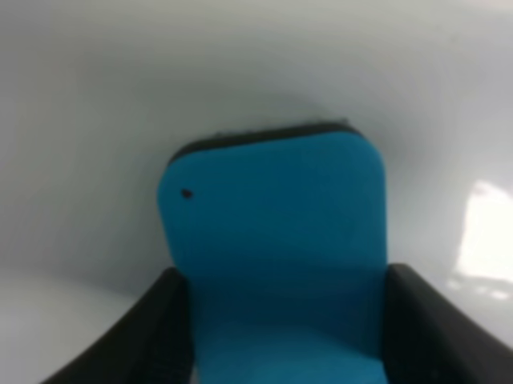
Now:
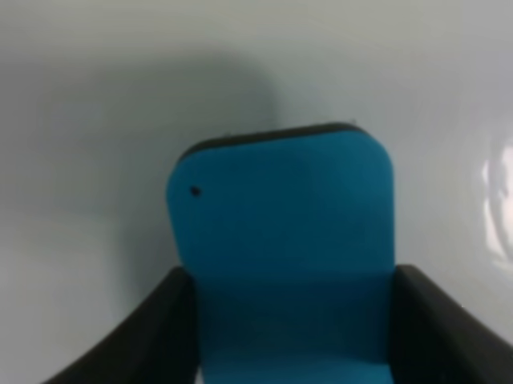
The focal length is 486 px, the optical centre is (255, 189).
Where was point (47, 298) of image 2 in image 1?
out of view
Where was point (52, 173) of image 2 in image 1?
out of view
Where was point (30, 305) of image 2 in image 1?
out of view
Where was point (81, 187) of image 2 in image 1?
out of view
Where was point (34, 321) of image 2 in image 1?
out of view
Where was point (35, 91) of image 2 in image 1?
out of view
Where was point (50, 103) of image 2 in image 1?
out of view
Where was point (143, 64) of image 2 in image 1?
out of view
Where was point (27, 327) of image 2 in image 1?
out of view
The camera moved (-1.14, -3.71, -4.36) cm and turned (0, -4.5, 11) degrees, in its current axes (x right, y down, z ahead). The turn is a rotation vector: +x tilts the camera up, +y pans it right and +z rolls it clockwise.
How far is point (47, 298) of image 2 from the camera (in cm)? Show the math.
In image 1: out of view, so can't triangulate
Depth by eye ≈ 15.2 cm
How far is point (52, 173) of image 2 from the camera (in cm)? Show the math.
In image 1: out of view, so can't triangulate
Depth by eye ≈ 14.6 cm
